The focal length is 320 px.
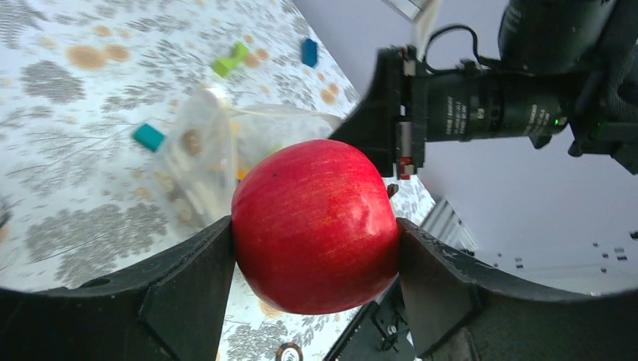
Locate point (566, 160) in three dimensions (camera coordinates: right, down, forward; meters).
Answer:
(0.482, -0.046, 0.627)

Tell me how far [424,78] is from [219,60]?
1.417ft

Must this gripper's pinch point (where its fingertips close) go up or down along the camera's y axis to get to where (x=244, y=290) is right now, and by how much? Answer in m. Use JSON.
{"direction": "down", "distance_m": 0.122}

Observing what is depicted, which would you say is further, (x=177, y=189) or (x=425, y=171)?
(x=425, y=171)

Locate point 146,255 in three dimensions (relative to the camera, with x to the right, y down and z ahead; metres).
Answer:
(-0.204, 0.083, 0.375)

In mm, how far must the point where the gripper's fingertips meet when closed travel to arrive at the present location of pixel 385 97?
145

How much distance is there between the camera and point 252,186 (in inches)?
5.13

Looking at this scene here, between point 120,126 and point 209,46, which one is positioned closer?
point 120,126

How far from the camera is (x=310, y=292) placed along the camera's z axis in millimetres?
121

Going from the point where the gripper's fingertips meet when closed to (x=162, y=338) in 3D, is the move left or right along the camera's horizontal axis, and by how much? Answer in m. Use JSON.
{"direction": "left", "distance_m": 0.036}

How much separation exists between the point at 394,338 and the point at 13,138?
0.57 metres

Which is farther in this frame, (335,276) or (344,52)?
(344,52)

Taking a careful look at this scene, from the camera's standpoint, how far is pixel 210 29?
583mm

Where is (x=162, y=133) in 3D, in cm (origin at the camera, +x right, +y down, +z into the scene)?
(-21.4, -6.8, 43.5)

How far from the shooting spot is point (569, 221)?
671 mm

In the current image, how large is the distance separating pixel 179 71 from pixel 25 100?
7.85 inches

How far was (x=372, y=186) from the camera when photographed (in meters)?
0.13

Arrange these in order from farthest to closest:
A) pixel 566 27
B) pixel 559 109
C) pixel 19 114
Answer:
pixel 19 114
pixel 559 109
pixel 566 27

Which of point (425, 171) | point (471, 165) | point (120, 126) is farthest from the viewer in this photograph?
point (425, 171)

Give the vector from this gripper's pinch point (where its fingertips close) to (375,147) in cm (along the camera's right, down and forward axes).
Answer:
(4.9, -4.9, 12.5)

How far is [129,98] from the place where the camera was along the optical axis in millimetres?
440

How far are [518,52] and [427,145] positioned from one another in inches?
22.89

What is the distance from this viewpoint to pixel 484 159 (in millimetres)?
716

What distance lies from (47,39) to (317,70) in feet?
1.55

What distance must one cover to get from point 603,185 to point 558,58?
1.872ft

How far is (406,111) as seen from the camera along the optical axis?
0.25m

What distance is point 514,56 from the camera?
216 mm
